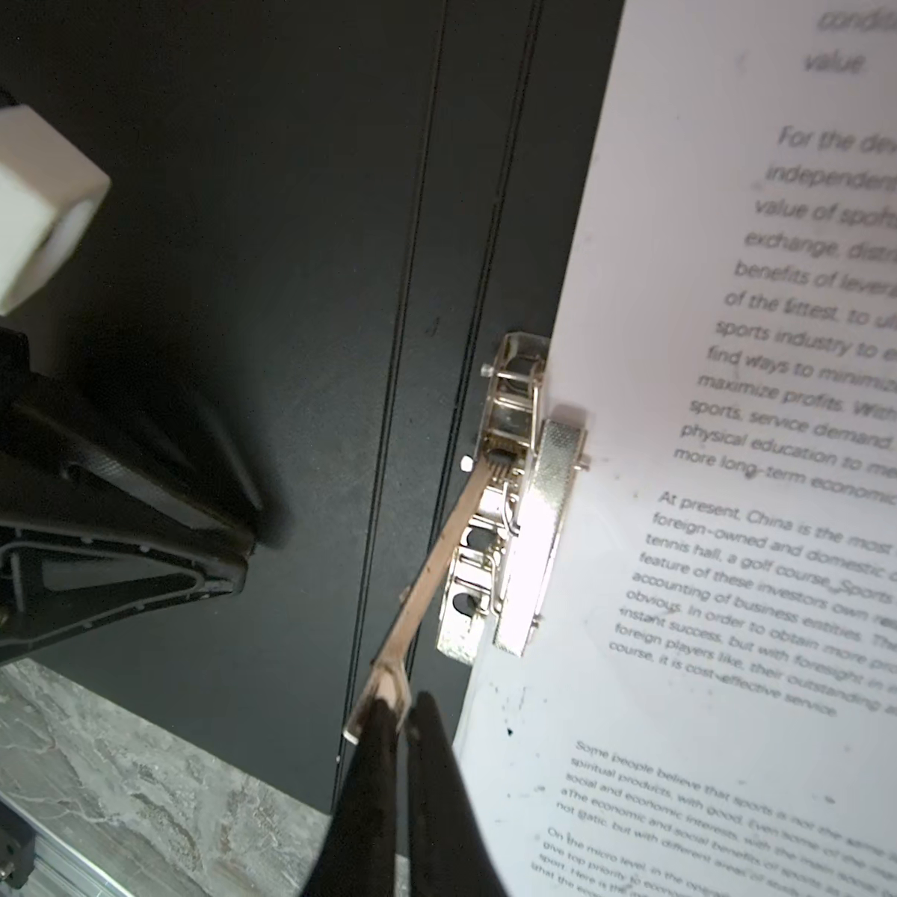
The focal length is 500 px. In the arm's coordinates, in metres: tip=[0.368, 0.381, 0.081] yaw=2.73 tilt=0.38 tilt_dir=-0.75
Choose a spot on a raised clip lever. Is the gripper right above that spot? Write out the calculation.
Raised clip lever: at (433, 574)
Where the gripper would land: (461, 557)
Error right in the image ≈ -0.001 m
Error up in the image ≈ 0.013 m (measured in the arm's xy plane; from this camera angle, the point appears below the landing spot)
Image right, in the arm's axes = (cos(yaw), sin(yaw)) = (cos(2.73), sin(2.73)) = (-0.916, 0.400)
Image up, in the arm's axes = (-sin(yaw), cos(yaw)) = (-0.400, -0.916)
Move = error right × image right + error up × image up = -0.001 × (-0.916, 0.400) + 0.013 × (-0.400, -0.916) = (-0.004, -0.012) m
Goal = tip + move = (0.368, 0.381) + (-0.004, -0.012) = (0.364, 0.369) m
Distance to move = √((-0.004)² + (-0.012)²) = 0.013 m
Lined up (within 0.02 m)? 0.013 < 0.02, so yes
